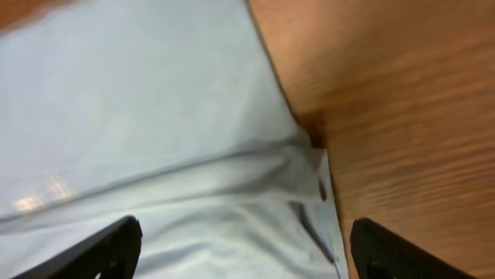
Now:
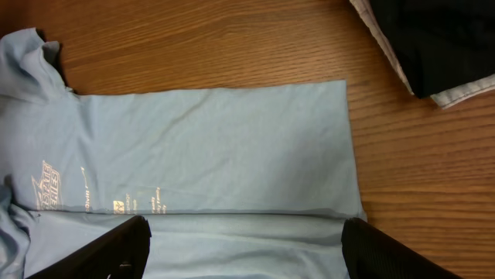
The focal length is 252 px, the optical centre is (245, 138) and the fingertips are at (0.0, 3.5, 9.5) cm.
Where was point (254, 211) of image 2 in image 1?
[167, 169]
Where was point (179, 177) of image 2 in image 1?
[67, 150]
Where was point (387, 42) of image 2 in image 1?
out of view
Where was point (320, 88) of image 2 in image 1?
out of view
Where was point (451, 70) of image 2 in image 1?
out of view
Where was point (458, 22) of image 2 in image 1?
out of view
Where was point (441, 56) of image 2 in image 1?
out of view
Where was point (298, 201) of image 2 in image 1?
[214, 141]
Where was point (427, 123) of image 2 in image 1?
out of view
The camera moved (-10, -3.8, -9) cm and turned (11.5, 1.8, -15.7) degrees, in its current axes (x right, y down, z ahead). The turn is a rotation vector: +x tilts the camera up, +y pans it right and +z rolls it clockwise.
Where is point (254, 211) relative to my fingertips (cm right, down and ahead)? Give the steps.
Match in image 1: (167, 169)
Lens distortion: small
Corrected for the turn = (167, 169) rotated by (-11.5, -1.8, 15.7) degrees = (142, 197)
Shift in x = 142 - 254 = -112 px
Pixels from centre = 142 - 245 = -103 px
Depth = (focal length * move right - pixels from centre * move ahead) / shift = (252 * (-10) - (-103) * (-9)) / (-112) = (-2520 - 927) / (-112) = -3447 / (-112) = 30.8 cm
Right of the camera = (x - centre x) * depth / focal length = (254 - 245) * 30.8 / 252 = 1.1 cm
Down from the camera = (y - centre y) * depth / focal length = (211 - 138) * 30.8 / 252 = 8.9 cm
Offset = (right, down, depth) - fingertips = (1.1, 8.9, 30.8) - (0.0, 3.5, 9.5) = (1.1, 5.4, 21.3) cm
Is that point where the fingertips would close? no
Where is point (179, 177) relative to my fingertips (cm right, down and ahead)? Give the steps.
Match in image 1: (67, 150)
Lens distortion: small
Corrected for the turn = (67, 150) rotated by (-11.5, -1.8, 15.7) degrees = (50, 150)
Shift in x = 50 - 179 = -129 px
Pixels from centre = 50 - 245 = -195 px
Depth = (focal length * move right - pixels from centre * move ahead) / shift = (252 * (-10) - (-195) * (-9)) / (-129) = (-2520 - 1755) / (-129) = -4275 / (-129) = 33.1 cm
Right of the camera = (x - centre x) * depth / focal length = (179 - 245) * 33.1 / 252 = -8.7 cm
Down from the camera = (y - centre y) * depth / focal length = (177 - 138) * 33.1 / 252 = 5.1 cm
Offset = (right, down, depth) - fingertips = (-8.7, 5.1, 33.1) - (0.0, 3.5, 9.5) = (-8.7, 1.6, 23.6) cm
Is that point where the fingertips would close? no
